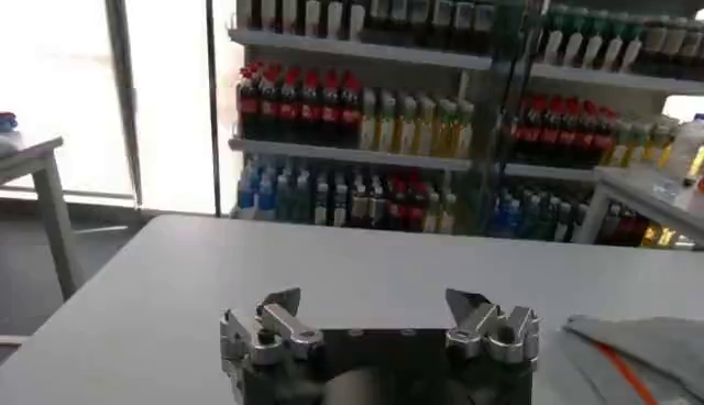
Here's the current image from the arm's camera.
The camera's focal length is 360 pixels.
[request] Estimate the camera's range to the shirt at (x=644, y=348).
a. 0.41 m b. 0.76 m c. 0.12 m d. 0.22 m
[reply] a. 0.41 m
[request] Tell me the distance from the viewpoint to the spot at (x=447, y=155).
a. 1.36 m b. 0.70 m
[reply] a. 1.36 m
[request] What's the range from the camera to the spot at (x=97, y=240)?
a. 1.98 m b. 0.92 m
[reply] a. 1.98 m
